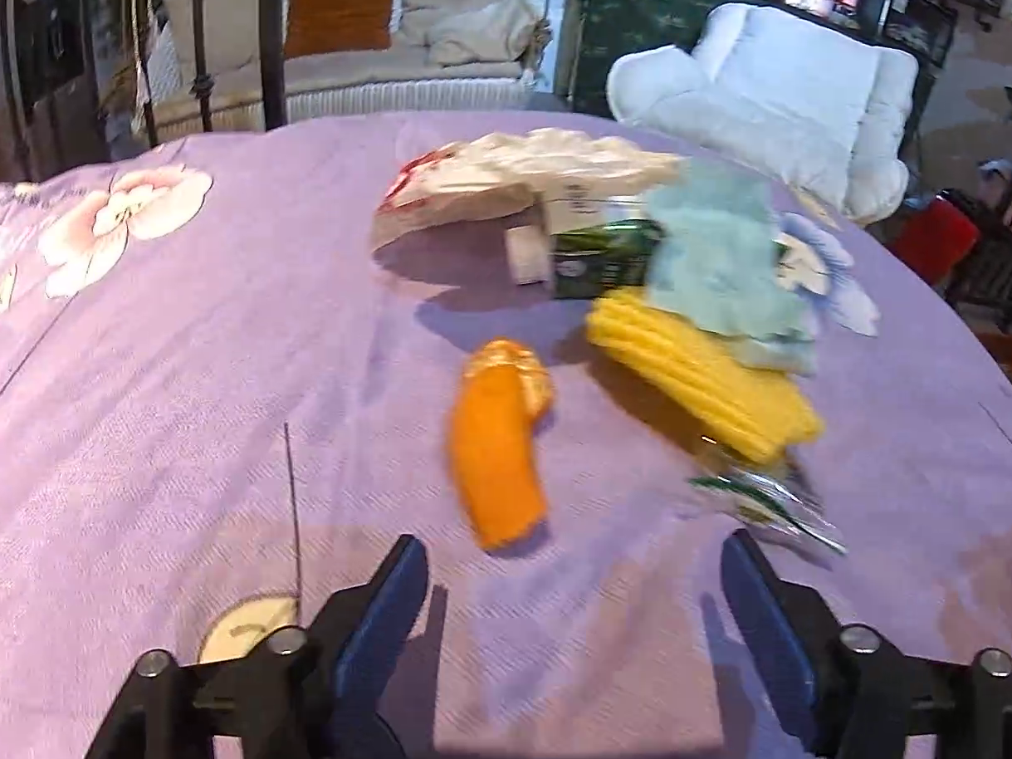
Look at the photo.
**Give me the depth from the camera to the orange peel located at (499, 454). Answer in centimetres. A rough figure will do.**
It's about 15 cm away.

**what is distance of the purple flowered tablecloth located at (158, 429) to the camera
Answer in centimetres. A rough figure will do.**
About 14 cm from the camera.

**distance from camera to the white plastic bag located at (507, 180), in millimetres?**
Depth: 150 mm.

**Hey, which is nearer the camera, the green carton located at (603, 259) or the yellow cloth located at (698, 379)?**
That's the yellow cloth.

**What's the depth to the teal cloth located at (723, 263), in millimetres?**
Roughly 197 mm.

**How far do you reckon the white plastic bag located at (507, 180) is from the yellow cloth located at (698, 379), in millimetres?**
approx 93 mm

